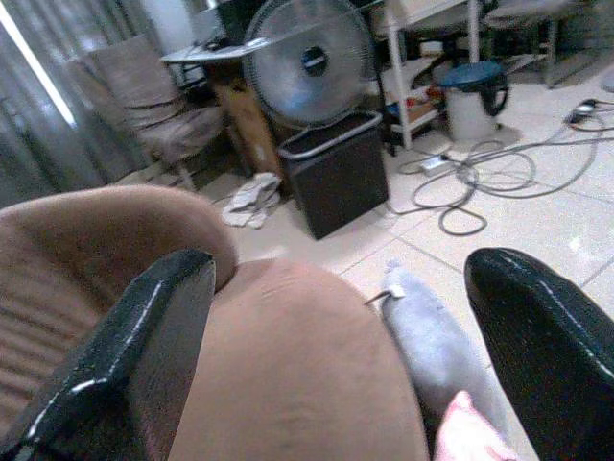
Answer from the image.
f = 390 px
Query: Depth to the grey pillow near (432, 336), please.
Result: The camera is separated from the grey pillow near (432, 336) by 24.5 inches.
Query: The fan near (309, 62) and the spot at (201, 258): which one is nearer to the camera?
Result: The fan near (309, 62) and the spot at (201, 258) differ in depth, and the closer of them is the spot at (201, 258).
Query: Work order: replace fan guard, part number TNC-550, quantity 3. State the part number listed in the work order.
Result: The part number listed is TNC-550.
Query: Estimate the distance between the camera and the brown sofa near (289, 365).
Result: Relative to the camera, the brown sofa near (289, 365) sits at a depth of 23.8 inches.
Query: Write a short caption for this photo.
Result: Cluttered room with tiled floor
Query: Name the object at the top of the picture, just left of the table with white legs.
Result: It is an electric fan with a round grille.
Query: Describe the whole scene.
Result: A brown padded seat fills the lower left of a tilted indoor view, with a grey cushion-like item and something pink beside it. Behind it, a fan, a dark bin-like box, tables, chairs and a bucket stand on a pale tiled floor. A long cable lies loosely coiled on the right, and grey curtains hang on the left.
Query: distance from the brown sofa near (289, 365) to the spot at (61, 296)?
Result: Straight-line distance, the brown sofa near (289, 365) to the spot at (61, 296): 16.4 inches.
